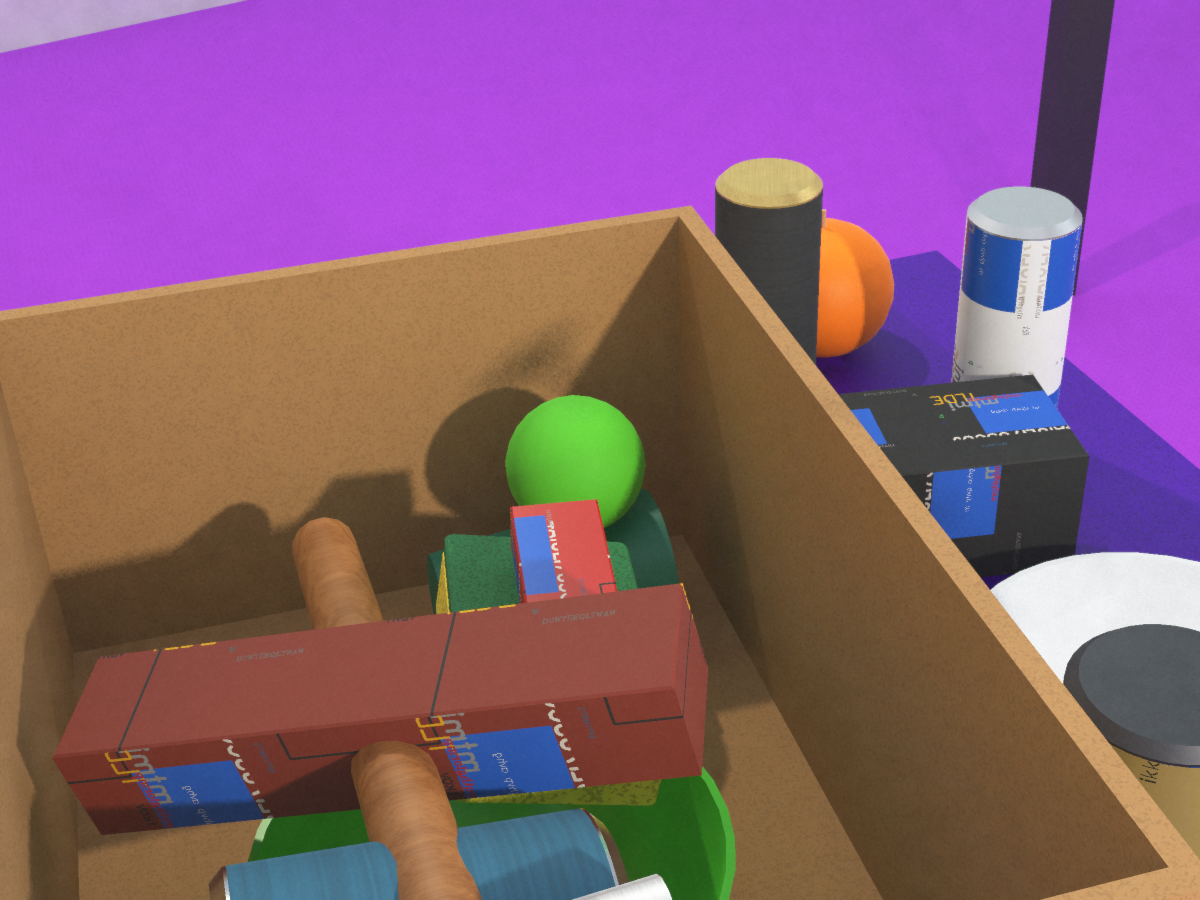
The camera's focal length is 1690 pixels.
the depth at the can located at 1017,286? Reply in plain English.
The camera is 31.1 inches from the can located at 1017,286.
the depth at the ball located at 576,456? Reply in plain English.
The camera is 26.1 inches from the ball located at 576,456.
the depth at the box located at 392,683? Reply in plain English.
The camera is 20.2 inches from the box located at 392,683.
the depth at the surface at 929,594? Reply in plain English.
The camera is 20.5 inches from the surface at 929,594.
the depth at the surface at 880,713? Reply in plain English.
The camera is 23.0 inches from the surface at 880,713.
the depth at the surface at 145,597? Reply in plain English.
The camera is 29.3 inches from the surface at 145,597.
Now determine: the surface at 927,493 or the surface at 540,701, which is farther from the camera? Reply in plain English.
The surface at 927,493.
